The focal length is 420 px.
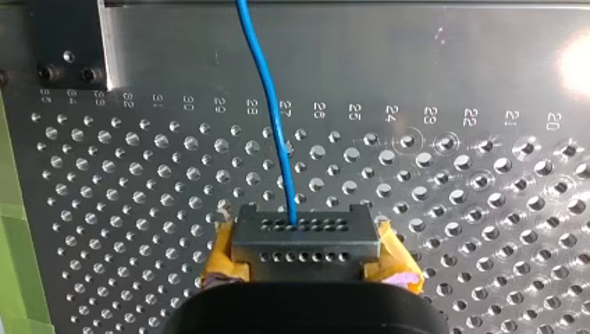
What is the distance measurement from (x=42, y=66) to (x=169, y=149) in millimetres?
92

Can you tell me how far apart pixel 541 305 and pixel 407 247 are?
84mm

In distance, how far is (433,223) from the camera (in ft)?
0.801

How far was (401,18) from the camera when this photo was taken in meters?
0.213

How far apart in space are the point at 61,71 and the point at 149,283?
15.3cm

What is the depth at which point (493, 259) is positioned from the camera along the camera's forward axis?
0.244 m

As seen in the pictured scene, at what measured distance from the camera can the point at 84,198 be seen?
0.292 metres

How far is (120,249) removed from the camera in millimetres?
301

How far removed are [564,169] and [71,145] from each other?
0.970ft

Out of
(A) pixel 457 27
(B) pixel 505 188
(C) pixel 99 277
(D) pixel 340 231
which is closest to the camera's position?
(D) pixel 340 231

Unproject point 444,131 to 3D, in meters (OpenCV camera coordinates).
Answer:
(0.080, -0.025, 0.226)

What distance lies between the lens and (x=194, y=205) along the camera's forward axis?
0.908 ft

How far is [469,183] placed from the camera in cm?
23.2

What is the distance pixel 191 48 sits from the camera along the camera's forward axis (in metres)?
0.241

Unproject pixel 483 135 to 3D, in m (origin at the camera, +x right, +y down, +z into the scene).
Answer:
(0.099, -0.023, 0.222)

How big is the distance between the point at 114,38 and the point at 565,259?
288 millimetres

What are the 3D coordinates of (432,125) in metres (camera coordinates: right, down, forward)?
(0.073, -0.029, 0.227)

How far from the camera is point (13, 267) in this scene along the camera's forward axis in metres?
0.328

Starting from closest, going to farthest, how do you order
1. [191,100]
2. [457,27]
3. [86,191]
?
[457,27]
[191,100]
[86,191]

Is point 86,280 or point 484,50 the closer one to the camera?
point 484,50

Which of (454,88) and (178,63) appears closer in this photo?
(454,88)

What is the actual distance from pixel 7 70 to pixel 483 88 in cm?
28.9

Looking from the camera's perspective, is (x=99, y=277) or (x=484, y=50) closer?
(x=484, y=50)
